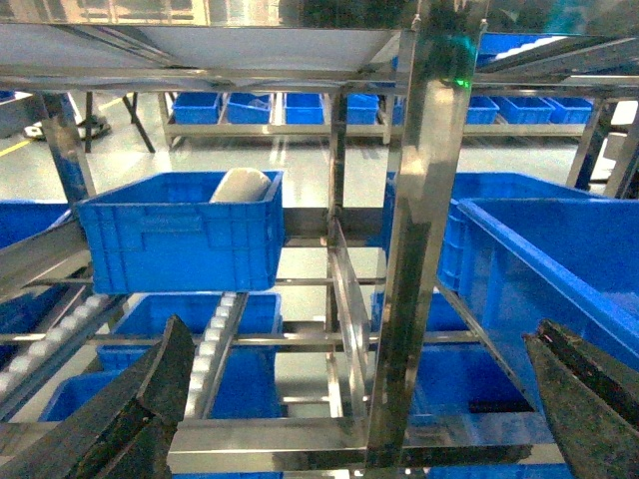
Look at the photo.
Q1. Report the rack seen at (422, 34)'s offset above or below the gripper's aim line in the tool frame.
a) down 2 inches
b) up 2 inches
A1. b)

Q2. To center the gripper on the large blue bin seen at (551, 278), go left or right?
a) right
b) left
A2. a)

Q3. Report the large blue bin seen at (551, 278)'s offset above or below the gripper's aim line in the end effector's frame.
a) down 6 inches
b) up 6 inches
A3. a)

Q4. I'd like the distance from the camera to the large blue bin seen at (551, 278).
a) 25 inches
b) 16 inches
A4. b)

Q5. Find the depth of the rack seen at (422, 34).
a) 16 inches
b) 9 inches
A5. b)

